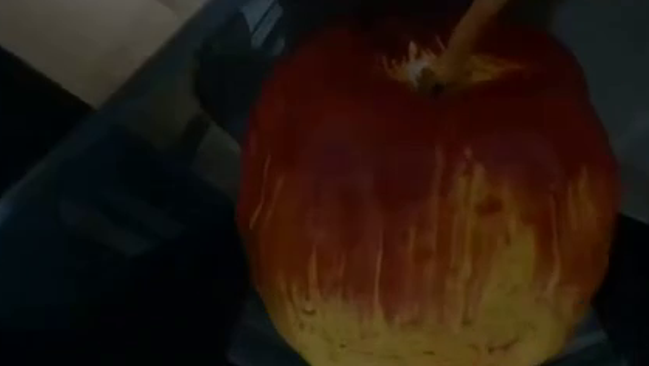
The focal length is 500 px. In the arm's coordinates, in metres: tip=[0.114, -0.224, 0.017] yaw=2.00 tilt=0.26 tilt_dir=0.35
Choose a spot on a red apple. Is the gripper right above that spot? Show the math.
Red apple: pixel (428, 214)
Spot straight below the gripper: (422, 228)
Error right in the picture ≈ -0.001 m
Error up in the picture ≈ 0.026 m
Picture right, in the arm's axes = (cos(yaw), sin(yaw)) = (cos(2.00), sin(2.00)) = (-0.416, 0.909)
Picture up, in the arm's axes = (-sin(yaw), cos(yaw)) = (-0.909, -0.416)
Move = error right * picture right + error up * picture up = -0.001 * (-0.416, 0.909) + 0.026 * (-0.909, -0.416) = (-0.023, -0.012) m
New position = tip + move = (0.114, -0.224) + (-0.023, -0.012) = (0.091, -0.236) m
Length of the move = sqrt((-0.023)^2 + (-0.012)^2) = 0.026 m
Lined up (within 0.02 m)? 0.026 >= 0.02, so no
